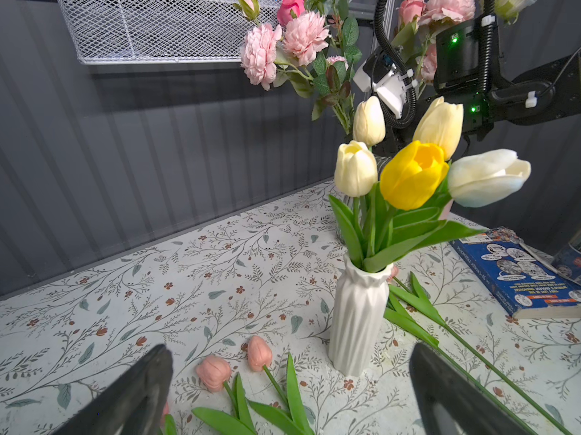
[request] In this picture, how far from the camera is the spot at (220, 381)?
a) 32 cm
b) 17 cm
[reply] a) 32 cm
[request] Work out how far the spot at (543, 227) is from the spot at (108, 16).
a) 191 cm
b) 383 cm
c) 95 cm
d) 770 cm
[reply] c) 95 cm
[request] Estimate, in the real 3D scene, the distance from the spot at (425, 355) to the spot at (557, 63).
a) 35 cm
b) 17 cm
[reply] a) 35 cm
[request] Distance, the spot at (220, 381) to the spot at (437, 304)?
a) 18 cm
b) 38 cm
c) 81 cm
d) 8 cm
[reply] b) 38 cm
